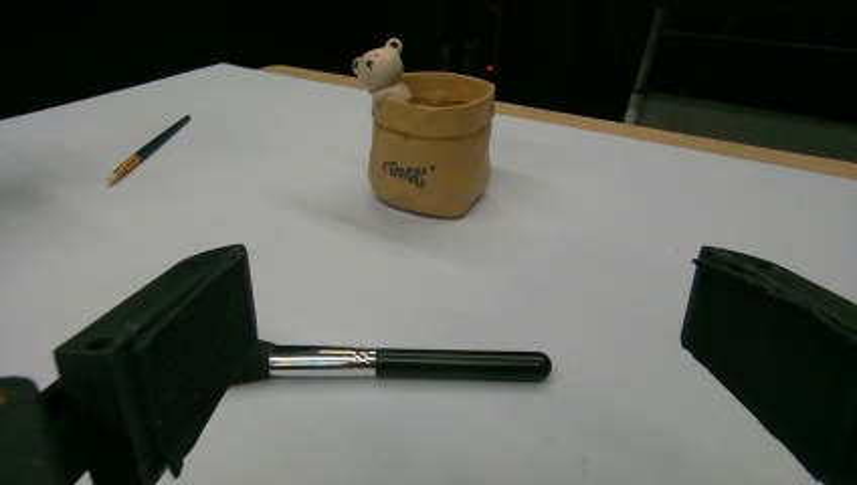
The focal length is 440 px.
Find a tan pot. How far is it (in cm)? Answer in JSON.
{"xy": [429, 162], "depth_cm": 26.7}
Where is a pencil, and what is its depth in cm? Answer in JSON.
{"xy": [152, 146], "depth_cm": 39.8}
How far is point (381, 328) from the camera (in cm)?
21.3
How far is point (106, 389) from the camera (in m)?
0.052
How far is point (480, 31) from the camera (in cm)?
197.9
